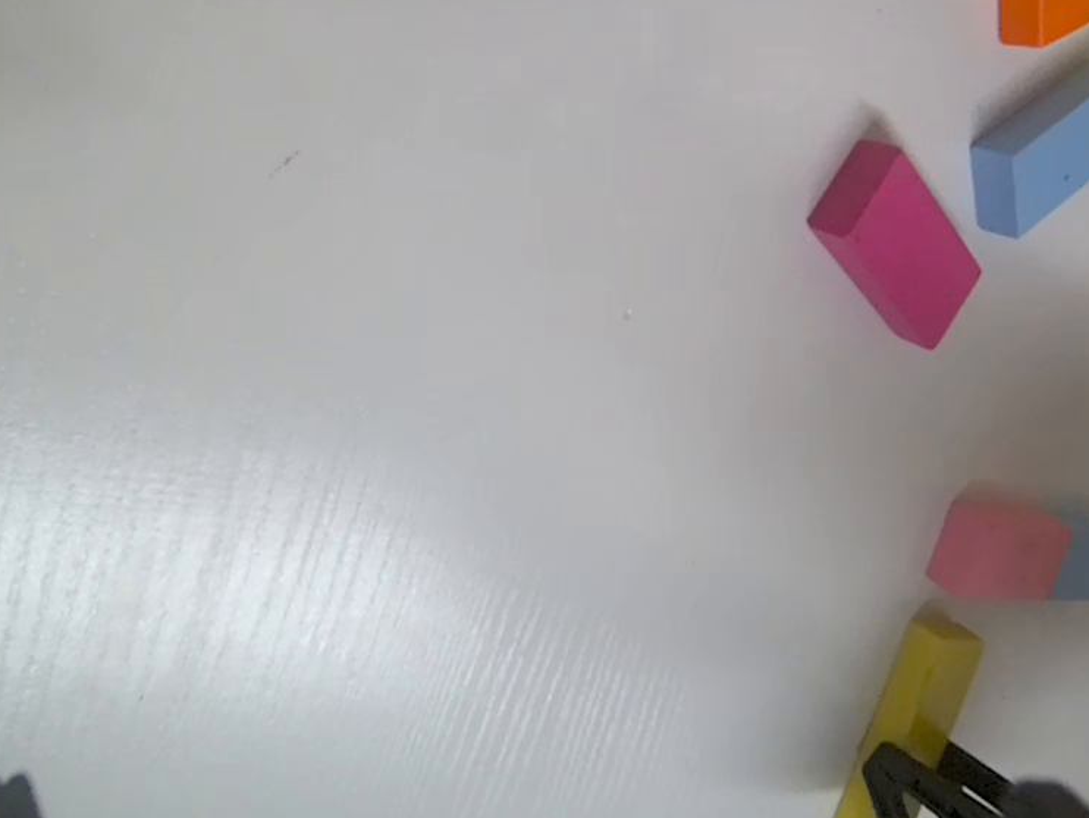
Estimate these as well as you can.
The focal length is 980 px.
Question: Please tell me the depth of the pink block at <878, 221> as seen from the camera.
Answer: about 268 mm

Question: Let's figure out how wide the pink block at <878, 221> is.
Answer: about 33 mm

